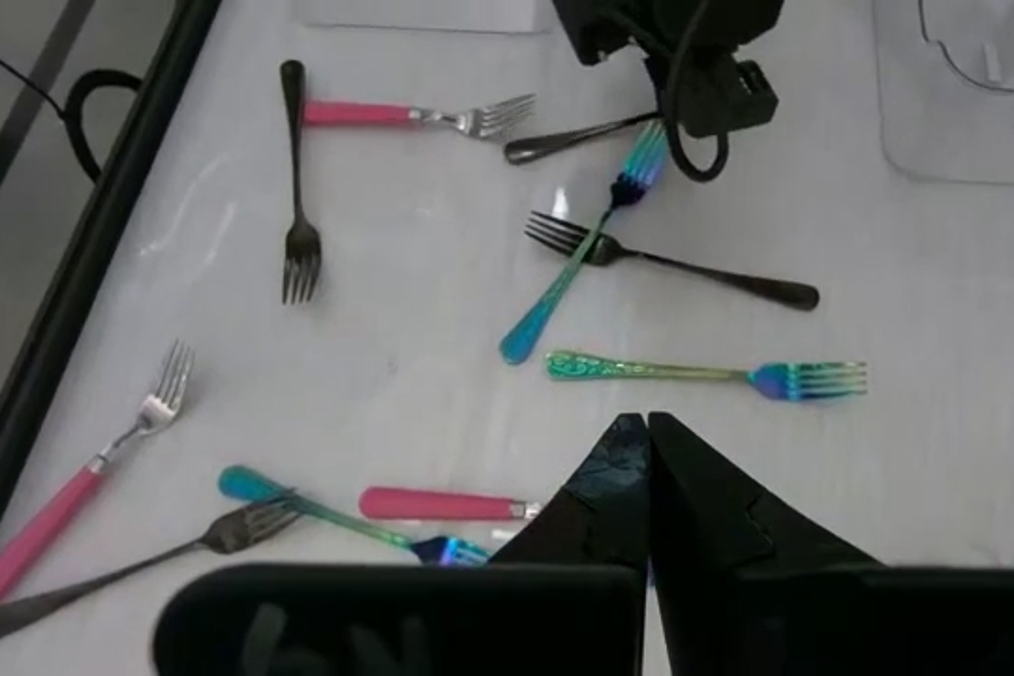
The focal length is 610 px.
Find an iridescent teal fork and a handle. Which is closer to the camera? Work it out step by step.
Iridescent teal fork: pixel (829, 378), depth ~ 40.4 cm
Handle: pixel (327, 113), depth ~ 46.9 cm
Comparison: 40.4 < 46.9
Answer: iridescent teal fork
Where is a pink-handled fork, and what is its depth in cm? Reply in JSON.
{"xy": [32, 541], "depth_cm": 37.4}
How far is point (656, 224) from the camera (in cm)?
44.4
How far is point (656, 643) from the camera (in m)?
0.359
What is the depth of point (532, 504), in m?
0.381
